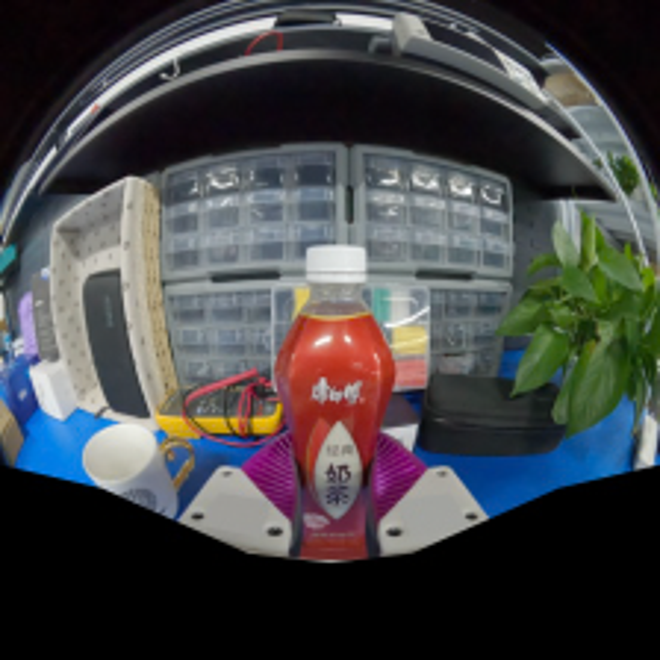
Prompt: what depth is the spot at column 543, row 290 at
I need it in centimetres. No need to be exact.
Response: Approximately 26 cm.

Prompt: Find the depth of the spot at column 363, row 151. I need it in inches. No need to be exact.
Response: Approximately 12 in.

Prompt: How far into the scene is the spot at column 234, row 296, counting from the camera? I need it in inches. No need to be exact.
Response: Approximately 13 in.

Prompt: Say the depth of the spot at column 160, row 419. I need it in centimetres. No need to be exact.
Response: Approximately 27 cm.

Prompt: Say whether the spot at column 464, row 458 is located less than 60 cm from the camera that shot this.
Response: Yes.

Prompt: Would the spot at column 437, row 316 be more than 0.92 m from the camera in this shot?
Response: No.

